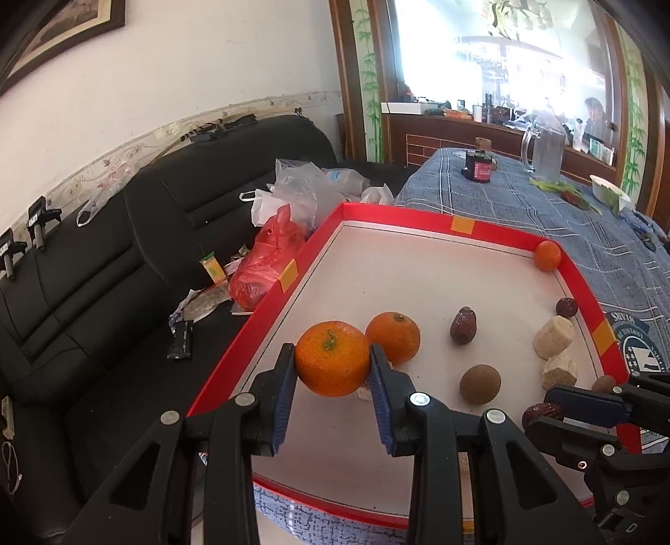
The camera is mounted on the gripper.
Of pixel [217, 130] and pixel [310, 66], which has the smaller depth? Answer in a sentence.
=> Out of pixel [217, 130] and pixel [310, 66], closest to the camera is pixel [217, 130].
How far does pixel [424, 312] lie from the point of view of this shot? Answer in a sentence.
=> In this image, the depth of pixel [424, 312] is roughly 17.8 cm.
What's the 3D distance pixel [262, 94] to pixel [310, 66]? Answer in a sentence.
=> Measured in 3D, the distance from pixel [262, 94] to pixel [310, 66] is 43.0 cm.
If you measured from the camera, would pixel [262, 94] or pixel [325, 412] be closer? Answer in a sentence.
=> In this photo, of pixel [262, 94] and pixel [325, 412], the one closer to the camera is pixel [325, 412].
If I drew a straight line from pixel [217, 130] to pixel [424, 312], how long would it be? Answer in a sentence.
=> Pixel [424, 312] lies at a distance from pixel [217, 130] of about 111.3 cm.
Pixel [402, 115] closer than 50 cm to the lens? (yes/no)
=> no
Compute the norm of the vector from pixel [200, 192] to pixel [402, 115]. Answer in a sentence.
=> The real-world distance between pixel [200, 192] and pixel [402, 115] is approximately 100.2 cm.
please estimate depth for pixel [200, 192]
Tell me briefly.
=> Pixel [200, 192] has a depth from the camera of 79.6 cm.
